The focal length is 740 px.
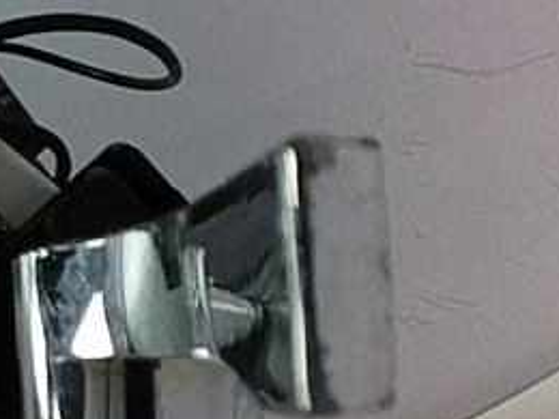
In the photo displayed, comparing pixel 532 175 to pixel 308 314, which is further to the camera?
pixel 532 175

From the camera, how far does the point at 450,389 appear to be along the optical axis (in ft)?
2.138

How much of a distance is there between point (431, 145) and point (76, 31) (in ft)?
0.940

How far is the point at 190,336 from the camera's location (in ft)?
0.248

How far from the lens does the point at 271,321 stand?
7.6 centimetres

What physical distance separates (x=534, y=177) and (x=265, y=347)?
55.2 cm

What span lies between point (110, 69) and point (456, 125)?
270mm

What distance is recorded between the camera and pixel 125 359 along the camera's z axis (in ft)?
0.241

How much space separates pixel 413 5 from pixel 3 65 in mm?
319

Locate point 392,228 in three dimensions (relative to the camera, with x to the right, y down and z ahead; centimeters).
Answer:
(9.1, 1.6, 59.7)

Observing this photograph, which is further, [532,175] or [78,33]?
[532,175]

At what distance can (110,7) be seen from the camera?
1.726 ft

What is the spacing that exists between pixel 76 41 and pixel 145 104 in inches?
2.80

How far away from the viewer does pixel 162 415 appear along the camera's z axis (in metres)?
0.074

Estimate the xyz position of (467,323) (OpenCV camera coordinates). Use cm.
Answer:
(16.5, 9.8, 62.9)

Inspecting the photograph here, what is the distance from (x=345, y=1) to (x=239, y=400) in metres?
0.489

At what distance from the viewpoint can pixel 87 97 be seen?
1.805 ft

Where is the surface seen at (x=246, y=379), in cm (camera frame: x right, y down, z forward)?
(-0.3, 1.8, 7.6)

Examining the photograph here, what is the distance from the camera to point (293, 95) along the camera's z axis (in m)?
0.555

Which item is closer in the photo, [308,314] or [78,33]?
[308,314]

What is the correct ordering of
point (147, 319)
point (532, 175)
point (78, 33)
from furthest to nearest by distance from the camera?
point (532, 175), point (78, 33), point (147, 319)

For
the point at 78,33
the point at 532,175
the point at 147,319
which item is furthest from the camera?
the point at 532,175

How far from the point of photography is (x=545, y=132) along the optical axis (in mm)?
571
